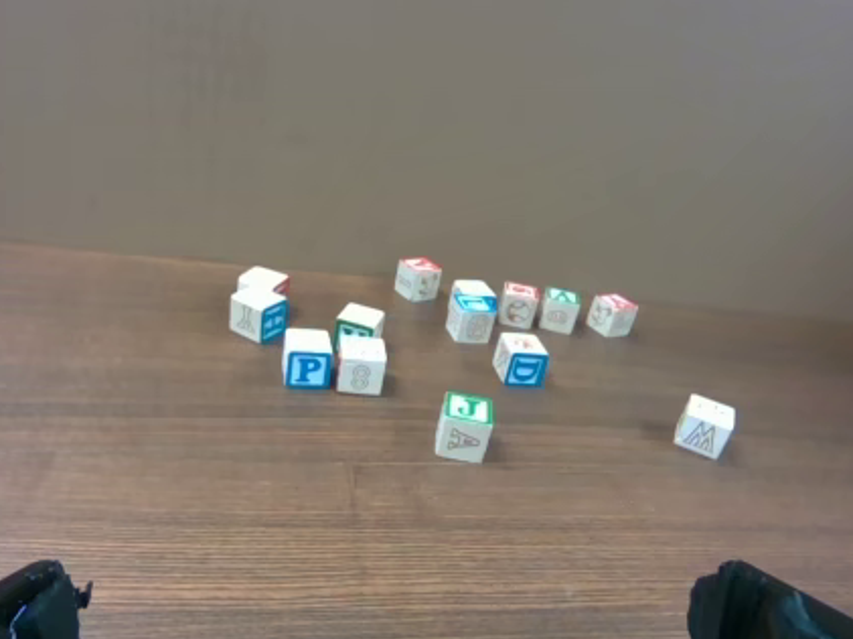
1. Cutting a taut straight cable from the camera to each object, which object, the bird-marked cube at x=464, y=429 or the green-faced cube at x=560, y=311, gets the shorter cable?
the bird-marked cube
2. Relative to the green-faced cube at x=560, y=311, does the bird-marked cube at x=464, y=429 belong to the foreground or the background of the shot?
the foreground
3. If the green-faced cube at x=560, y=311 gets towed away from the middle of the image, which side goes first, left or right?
right
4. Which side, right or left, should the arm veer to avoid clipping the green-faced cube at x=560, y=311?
left
